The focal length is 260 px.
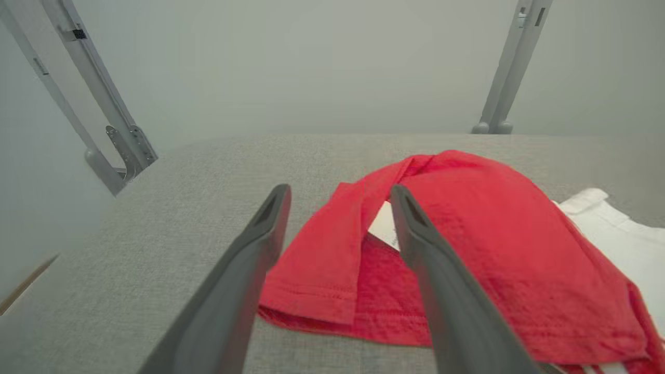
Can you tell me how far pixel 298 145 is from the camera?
14.51 inches

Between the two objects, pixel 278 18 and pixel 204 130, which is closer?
pixel 278 18

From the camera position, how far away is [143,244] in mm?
240

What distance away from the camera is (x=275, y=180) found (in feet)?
0.978

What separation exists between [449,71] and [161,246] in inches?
25.12

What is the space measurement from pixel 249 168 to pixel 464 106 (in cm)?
56.2

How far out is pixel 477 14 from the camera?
20.08 inches

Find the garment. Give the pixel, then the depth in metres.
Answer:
(467,234), 0.159 metres

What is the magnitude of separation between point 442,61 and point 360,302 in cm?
58.0

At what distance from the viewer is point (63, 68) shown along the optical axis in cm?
55.5

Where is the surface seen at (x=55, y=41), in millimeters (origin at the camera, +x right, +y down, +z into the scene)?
(-630, -313, 537)

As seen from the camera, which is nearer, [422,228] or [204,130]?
[422,228]

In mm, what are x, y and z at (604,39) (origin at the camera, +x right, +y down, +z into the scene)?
(601, -308, 520)

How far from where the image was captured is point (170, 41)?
577mm

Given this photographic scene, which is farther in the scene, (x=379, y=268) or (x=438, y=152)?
(x=438, y=152)

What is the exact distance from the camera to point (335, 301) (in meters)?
0.155

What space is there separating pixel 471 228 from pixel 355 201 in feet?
0.256

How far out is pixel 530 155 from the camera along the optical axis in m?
0.321
